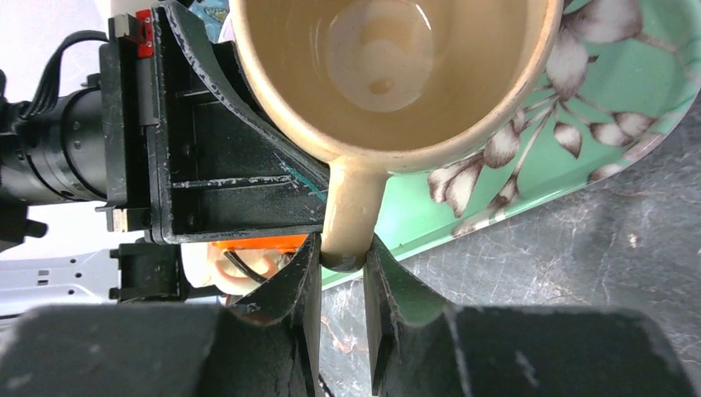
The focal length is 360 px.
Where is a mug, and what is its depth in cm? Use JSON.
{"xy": [390, 80], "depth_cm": 13.7}
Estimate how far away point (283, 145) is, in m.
0.145
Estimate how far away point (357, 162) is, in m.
0.098
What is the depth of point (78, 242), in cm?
66.2
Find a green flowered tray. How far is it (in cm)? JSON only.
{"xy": [609, 101], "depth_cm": 14.4}
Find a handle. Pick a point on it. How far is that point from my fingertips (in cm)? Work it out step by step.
Where the fingertips would meet: at (344, 240), depth ≈ 15.0 cm
Handle: at (359, 181), depth ≈ 11.0 cm
Ahead = object depth - fingertip depth = 11.0 - 15.0 = -4.0 cm
Right of the fingertips ≈ 0.5 cm
Down from the fingertips ≈ -2.2 cm
Straight-line distance = sqrt(ahead^2 + right^2 + down^2) = sqrt((-4.0)^2 + 0.5^2 + (-2.2)^2) = 4.6 cm
